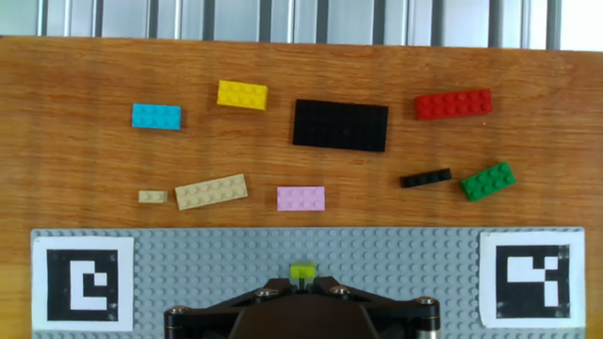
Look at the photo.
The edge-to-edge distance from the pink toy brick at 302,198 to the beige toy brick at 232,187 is 0.022 m.
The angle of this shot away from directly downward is 2 degrees.
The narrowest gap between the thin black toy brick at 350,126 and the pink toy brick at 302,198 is 0.028 m.
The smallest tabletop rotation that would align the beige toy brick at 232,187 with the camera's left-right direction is 12 degrees.
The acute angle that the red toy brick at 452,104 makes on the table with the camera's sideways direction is 6 degrees.
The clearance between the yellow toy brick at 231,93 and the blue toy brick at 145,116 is 0.028 m.
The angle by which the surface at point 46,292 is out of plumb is 90 degrees.
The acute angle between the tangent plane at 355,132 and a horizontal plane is 1 degree.
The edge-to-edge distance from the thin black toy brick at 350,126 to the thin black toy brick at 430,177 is 0.022 m.
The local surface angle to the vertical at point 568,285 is 89 degrees.
